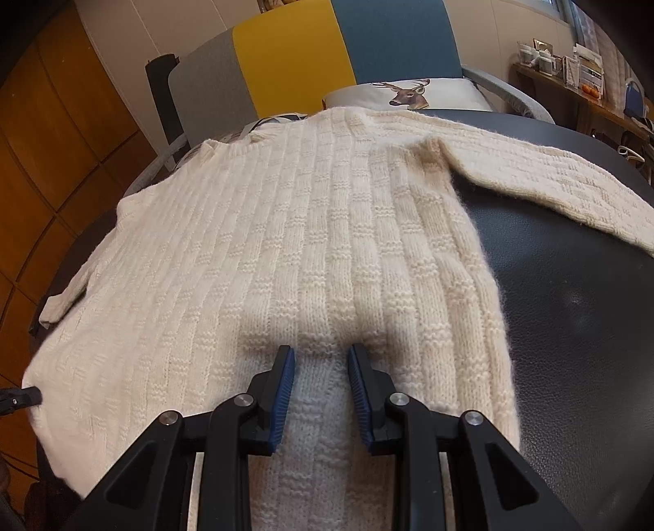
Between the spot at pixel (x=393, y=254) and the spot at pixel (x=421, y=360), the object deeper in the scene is the spot at pixel (x=393, y=254).
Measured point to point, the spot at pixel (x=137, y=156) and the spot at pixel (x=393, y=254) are one hundred sixty-six centimetres apart.
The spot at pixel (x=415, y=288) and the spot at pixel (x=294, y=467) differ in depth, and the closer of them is the spot at pixel (x=294, y=467).
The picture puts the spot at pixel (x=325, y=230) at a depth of sixteen centimetres.
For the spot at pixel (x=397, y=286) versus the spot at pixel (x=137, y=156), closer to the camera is the spot at pixel (x=397, y=286).
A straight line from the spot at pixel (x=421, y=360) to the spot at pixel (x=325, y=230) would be ten centimetres long.
